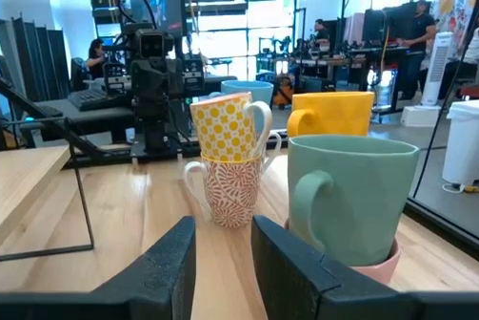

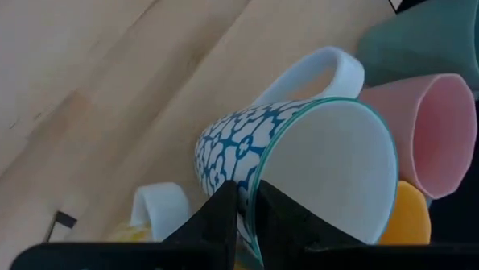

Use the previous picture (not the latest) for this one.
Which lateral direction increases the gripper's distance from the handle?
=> Left
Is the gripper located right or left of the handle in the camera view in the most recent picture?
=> Left
